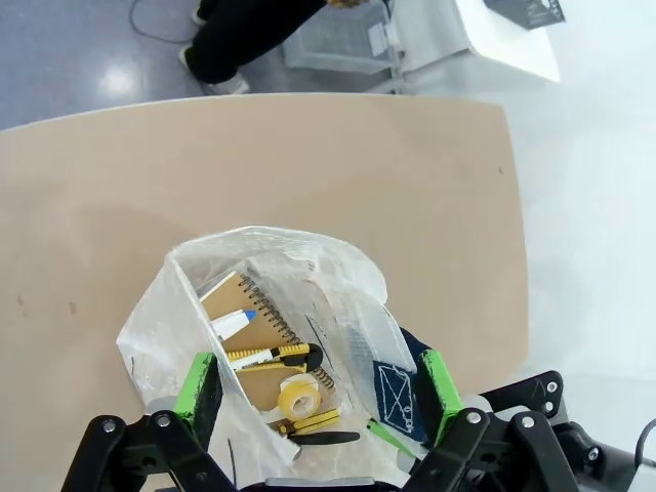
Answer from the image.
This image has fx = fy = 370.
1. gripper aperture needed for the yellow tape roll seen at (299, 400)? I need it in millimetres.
45 mm.
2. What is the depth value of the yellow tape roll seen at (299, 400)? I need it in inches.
15.4 in.
